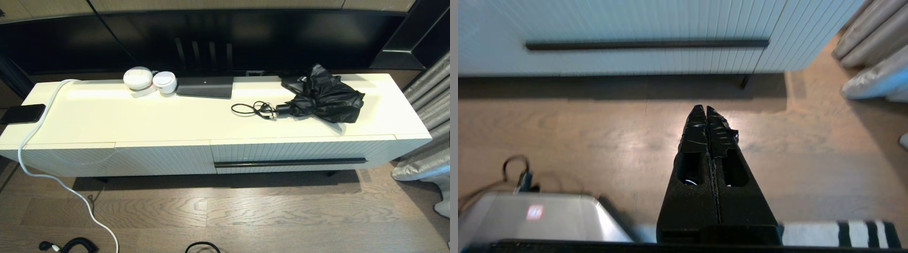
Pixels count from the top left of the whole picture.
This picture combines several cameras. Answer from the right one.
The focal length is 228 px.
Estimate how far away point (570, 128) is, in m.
0.784
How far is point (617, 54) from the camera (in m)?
0.595
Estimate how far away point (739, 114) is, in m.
0.763
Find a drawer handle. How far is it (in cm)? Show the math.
Location: (647, 45)
Edges: (524, 46), (769, 43)
Apparent span = sqrt((769 - 524)^2 + (46 - 43)^2) = 245 px
Actual span: about 59.0 cm
Distance from the camera = focal length * actual span / apparent span = 228 * 59.0 / 245 = 54.9 cm
